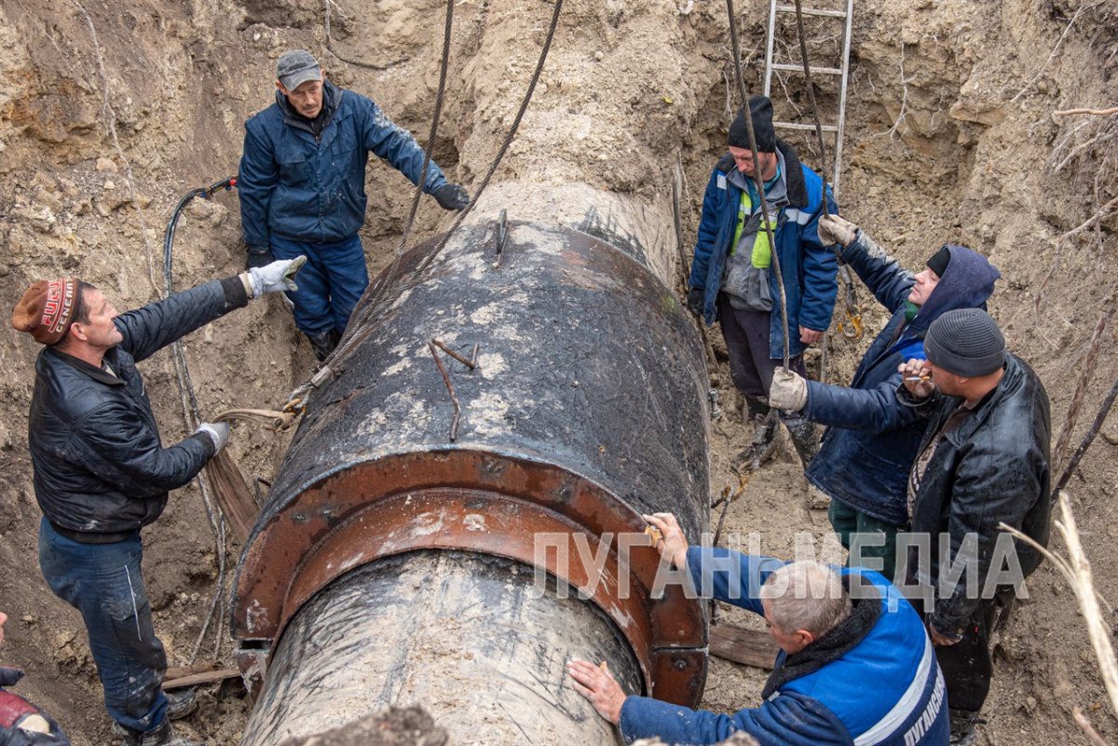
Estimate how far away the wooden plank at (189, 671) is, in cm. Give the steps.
Edges: (164, 675), (214, 665)
True size ≈ 21.5 cm
Size in the image = √((214 − 164)² + (675 − 665)²) = 51 px
Focal length ≈ 1000 px
Depth = focal length × true size ÷ size in the image = 1000 × 21.5 ÷ 51 = 421.6 cm
